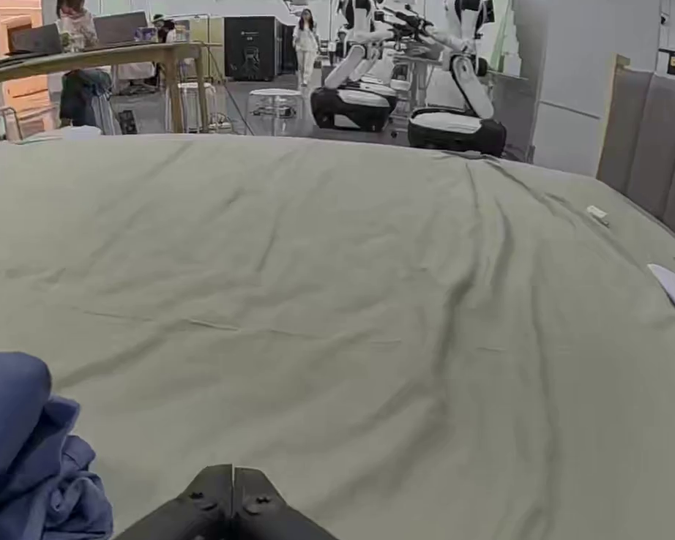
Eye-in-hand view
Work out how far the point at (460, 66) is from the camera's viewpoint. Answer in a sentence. The camera sees the point at (460, 66) at a depth of 269.8 centimetres.
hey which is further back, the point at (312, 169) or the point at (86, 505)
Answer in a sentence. Given the point at (312, 169) and the point at (86, 505), the farther one from the lens is the point at (312, 169).
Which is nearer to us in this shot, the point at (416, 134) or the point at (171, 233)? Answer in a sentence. Comparing how far the point at (416, 134) and the point at (171, 233) are from the camera, the nearer is the point at (171, 233).
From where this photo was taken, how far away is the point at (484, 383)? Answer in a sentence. The distance between the lens and the point at (484, 383) is 32.9 centimetres.
